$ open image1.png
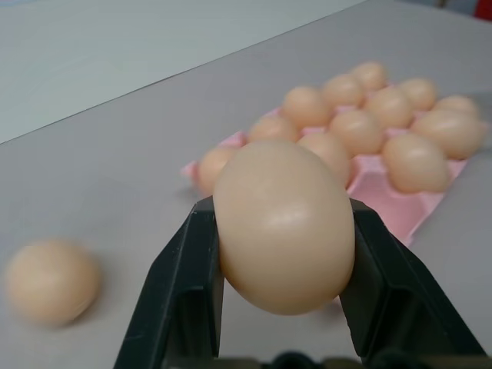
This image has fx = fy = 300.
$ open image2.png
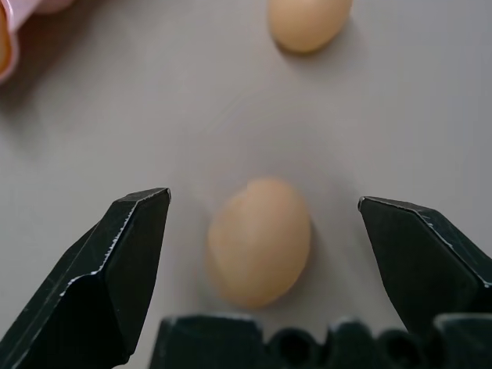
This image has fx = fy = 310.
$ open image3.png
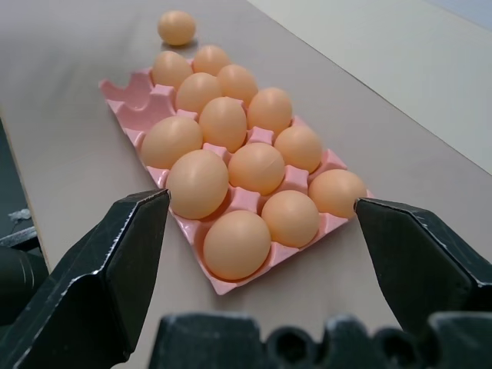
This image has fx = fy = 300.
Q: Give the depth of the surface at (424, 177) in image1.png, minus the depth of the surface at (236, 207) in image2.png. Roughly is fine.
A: 3 in
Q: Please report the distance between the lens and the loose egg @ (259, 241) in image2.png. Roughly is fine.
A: 4 in
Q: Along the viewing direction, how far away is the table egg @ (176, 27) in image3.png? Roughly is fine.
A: 15 in
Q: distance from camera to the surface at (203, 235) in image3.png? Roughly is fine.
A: 8 in
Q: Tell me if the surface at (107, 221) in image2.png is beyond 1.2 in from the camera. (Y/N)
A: Y
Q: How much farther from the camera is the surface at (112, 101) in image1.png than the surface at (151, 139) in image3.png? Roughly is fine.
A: 3 in
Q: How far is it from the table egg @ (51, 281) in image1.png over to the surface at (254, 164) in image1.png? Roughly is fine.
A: 5 in
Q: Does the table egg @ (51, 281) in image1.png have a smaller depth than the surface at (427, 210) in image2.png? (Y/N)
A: N
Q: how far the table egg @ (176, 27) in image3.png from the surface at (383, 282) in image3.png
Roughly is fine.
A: 15 in
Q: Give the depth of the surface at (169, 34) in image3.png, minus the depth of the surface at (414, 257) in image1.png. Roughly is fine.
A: 12 in
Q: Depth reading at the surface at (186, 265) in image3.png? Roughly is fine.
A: 8 in
